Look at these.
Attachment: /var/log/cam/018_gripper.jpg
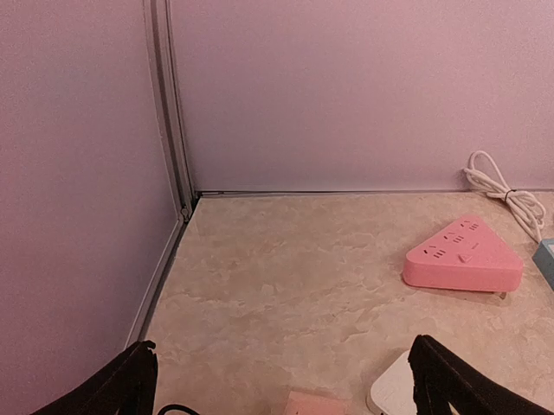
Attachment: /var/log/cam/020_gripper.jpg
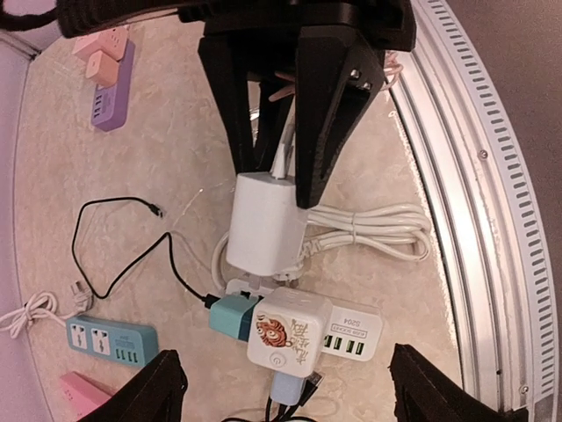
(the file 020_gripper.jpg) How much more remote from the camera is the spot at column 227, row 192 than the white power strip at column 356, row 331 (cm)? 8.1 centimeters
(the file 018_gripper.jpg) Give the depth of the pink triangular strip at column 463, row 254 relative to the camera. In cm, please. 27.7 centimeters
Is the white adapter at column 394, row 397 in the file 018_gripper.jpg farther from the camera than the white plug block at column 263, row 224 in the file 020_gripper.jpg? yep
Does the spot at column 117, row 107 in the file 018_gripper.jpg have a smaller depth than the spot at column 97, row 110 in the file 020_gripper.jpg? yep
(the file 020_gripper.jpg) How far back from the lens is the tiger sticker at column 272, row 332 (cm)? 23.0 centimeters
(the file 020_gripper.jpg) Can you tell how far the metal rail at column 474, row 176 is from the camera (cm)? 28.5 centimeters
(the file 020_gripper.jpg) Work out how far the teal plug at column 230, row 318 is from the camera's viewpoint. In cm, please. 25.8 centimeters
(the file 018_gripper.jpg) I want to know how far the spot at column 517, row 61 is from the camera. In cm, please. 37.1 centimeters
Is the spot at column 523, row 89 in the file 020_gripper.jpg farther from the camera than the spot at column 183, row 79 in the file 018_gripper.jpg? nope
